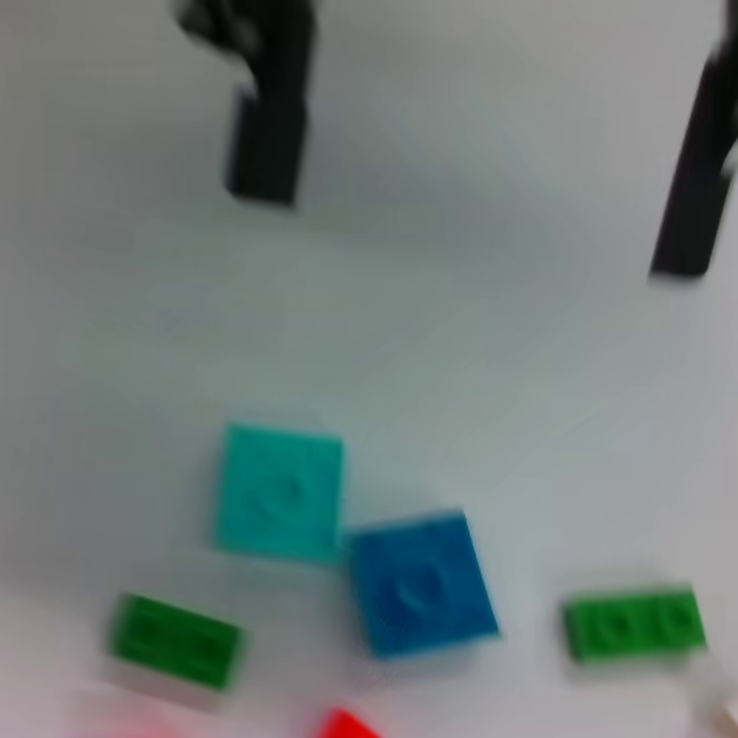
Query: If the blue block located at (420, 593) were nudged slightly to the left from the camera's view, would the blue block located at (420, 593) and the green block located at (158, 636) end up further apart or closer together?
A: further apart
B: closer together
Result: B
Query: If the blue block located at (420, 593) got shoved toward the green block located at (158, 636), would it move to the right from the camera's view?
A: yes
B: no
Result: B
